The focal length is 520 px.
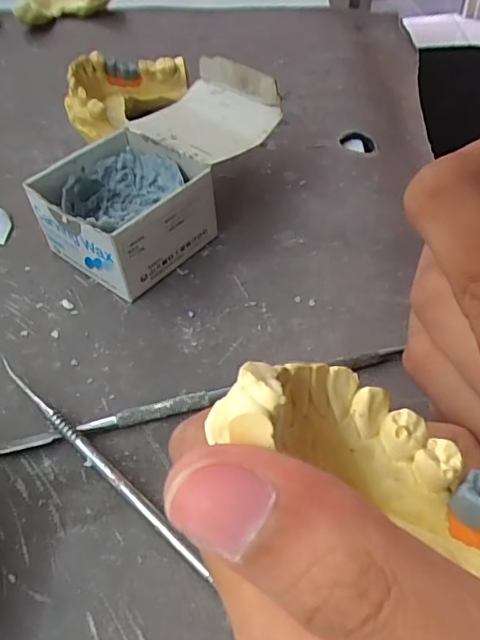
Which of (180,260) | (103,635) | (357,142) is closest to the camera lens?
(103,635)

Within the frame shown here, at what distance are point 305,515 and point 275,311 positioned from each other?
13.9cm

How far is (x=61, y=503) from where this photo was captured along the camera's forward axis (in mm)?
156

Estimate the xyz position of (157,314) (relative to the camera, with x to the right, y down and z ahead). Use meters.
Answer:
(-0.033, -0.002, 0.205)

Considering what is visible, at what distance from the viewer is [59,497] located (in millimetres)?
158

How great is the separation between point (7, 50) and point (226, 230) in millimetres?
260

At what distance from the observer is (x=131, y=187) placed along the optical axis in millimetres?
231

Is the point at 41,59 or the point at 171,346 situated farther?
the point at 41,59

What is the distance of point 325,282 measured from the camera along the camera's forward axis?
21.3cm

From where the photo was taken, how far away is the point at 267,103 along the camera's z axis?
23.3 centimetres

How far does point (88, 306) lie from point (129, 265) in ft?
0.088

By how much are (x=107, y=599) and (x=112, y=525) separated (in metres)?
0.020

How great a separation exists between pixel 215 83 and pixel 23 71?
7.04 inches

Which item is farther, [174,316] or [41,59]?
[41,59]

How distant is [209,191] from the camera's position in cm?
21.3

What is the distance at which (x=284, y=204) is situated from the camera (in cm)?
24.6

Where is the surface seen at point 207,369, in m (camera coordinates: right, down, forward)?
(-0.012, 0.018, 0.187)

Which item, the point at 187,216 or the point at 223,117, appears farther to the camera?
the point at 223,117

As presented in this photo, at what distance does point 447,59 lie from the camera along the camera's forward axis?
1148 millimetres

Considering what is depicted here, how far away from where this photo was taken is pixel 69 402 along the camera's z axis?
0.180 meters

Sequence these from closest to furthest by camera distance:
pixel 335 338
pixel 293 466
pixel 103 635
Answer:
pixel 293 466 < pixel 103 635 < pixel 335 338

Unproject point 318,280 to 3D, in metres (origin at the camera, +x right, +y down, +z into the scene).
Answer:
(0.032, -0.016, 0.214)

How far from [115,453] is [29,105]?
0.243 metres
